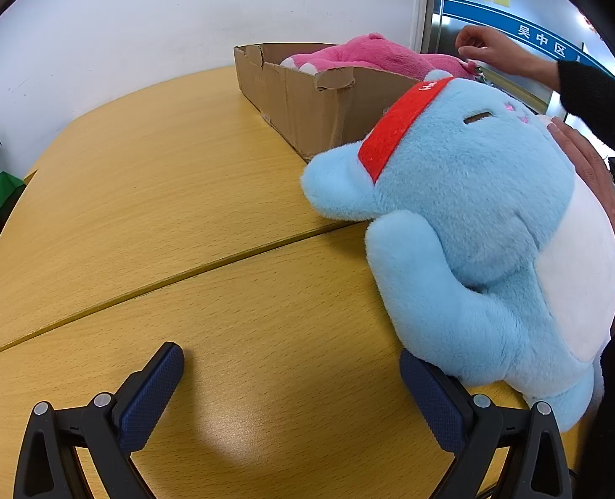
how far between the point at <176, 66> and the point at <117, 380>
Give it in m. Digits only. 0.861
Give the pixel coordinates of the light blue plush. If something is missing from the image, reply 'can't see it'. <477, 231>
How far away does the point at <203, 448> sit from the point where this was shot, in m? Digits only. 0.079
